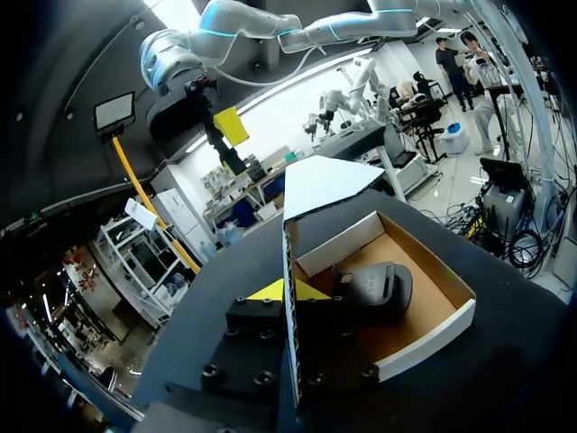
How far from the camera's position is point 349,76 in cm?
157.9

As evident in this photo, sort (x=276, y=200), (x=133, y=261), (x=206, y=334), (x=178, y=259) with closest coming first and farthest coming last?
1. (x=206, y=334)
2. (x=133, y=261)
3. (x=178, y=259)
4. (x=276, y=200)

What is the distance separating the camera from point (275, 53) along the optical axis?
10.164 feet

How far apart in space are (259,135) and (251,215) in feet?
6.679

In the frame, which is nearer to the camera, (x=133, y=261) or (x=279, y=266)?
(x=279, y=266)

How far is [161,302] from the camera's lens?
7.202 feet

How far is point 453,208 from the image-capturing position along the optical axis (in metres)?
1.061

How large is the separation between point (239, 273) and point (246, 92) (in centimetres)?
480.9

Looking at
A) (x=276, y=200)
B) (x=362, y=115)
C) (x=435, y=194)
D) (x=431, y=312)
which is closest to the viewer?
(x=431, y=312)

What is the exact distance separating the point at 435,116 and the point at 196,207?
5.316m

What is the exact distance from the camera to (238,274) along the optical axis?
44.4 cm

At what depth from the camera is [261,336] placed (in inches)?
2.56

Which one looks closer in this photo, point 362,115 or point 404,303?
point 404,303

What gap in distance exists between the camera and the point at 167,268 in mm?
2759

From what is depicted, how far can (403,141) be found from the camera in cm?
172.4

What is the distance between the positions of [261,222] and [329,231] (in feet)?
13.134

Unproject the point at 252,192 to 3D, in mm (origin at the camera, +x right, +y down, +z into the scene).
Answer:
(-896, -470, 4523)

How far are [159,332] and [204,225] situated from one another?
2.827m

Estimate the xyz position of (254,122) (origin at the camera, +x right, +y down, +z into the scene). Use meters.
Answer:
(-0.914, -2.320, 4.483)

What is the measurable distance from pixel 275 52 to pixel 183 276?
16.007 feet

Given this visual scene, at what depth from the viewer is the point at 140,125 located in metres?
2.867

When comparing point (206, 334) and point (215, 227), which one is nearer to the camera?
point (206, 334)

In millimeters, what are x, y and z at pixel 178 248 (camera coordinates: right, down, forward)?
(-615, 202, 915)
